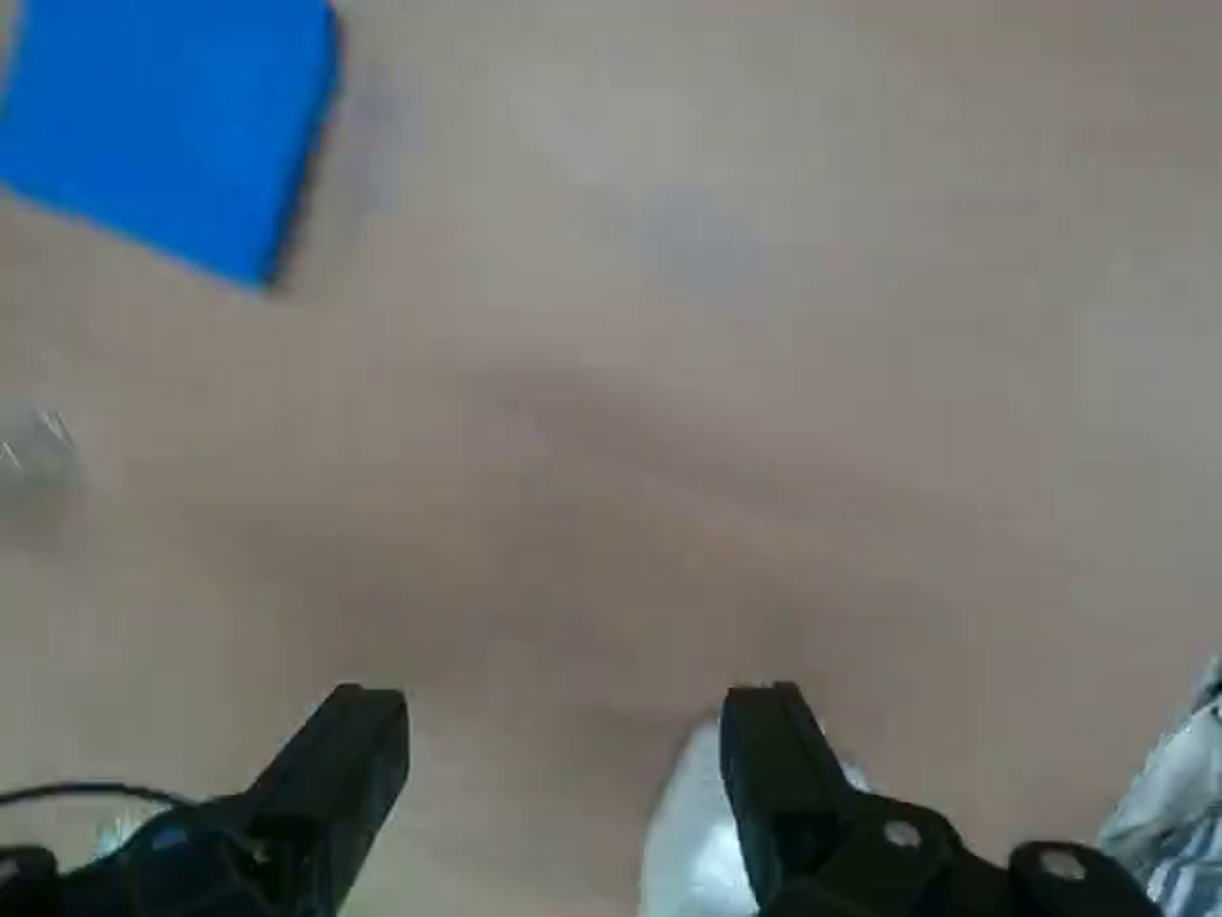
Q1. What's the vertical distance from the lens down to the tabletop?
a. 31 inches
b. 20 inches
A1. b

